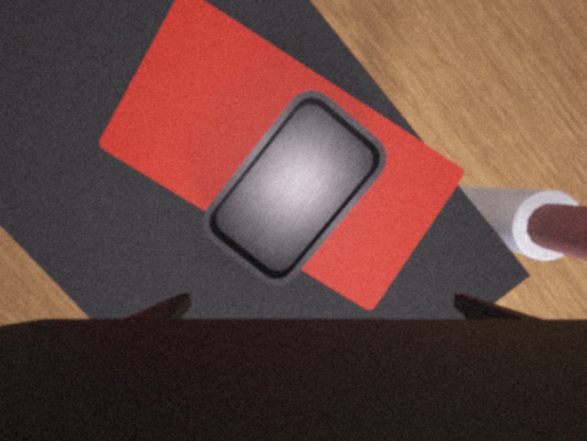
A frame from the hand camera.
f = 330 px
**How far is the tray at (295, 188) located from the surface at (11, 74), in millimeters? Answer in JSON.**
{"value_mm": 392}

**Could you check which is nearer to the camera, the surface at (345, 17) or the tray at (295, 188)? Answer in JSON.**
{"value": "tray at (295, 188)"}

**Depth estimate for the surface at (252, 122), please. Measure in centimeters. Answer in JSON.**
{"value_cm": 42.0}

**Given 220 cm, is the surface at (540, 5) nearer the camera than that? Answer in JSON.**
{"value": true}

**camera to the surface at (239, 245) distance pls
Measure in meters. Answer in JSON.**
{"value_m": 0.435}

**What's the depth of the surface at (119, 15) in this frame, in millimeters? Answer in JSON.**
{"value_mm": 407}

